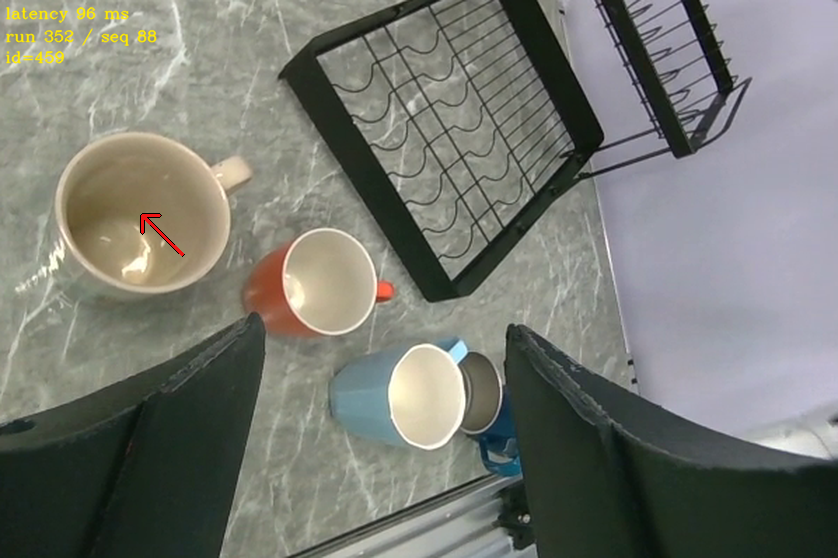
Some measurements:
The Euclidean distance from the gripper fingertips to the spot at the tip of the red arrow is 330 millimetres.
